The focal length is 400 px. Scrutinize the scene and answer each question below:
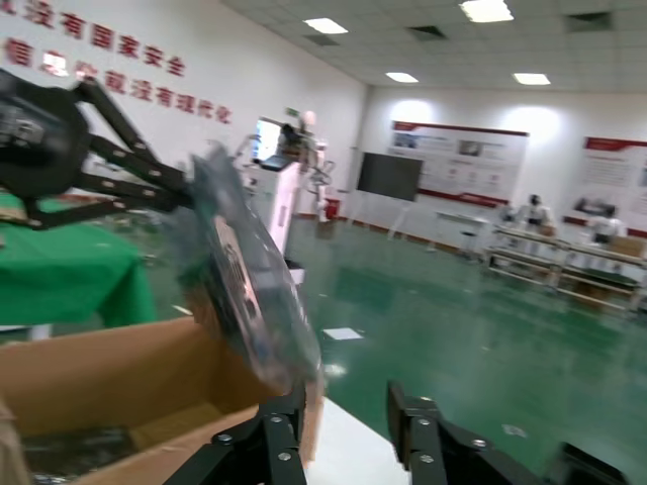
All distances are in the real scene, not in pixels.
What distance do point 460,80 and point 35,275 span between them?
749.3 cm

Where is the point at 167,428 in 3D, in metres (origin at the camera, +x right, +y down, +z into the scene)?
(-0.236, 0.274, 0.586)

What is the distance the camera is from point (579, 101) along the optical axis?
6.39 metres

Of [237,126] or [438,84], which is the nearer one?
[237,126]

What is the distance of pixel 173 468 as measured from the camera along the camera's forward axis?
34.3 centimetres

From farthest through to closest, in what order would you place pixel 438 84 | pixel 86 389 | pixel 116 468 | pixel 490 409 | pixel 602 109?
pixel 438 84 > pixel 602 109 > pixel 490 409 > pixel 86 389 > pixel 116 468

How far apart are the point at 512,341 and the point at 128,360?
3.69 meters

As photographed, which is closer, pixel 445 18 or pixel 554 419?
pixel 554 419

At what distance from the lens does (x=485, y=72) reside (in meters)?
6.58

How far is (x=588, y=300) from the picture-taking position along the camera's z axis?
5.63m

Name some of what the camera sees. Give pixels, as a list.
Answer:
- packaging (248, 288)

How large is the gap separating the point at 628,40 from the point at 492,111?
246.3cm

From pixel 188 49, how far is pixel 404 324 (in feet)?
16.75

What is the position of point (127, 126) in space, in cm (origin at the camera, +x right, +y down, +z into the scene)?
(-14.5, -8.7, 28.8)

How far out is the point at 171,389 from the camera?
0.60 meters

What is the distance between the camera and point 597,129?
6.25m

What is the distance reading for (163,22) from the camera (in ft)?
18.21

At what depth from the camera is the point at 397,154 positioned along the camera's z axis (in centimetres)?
816.3
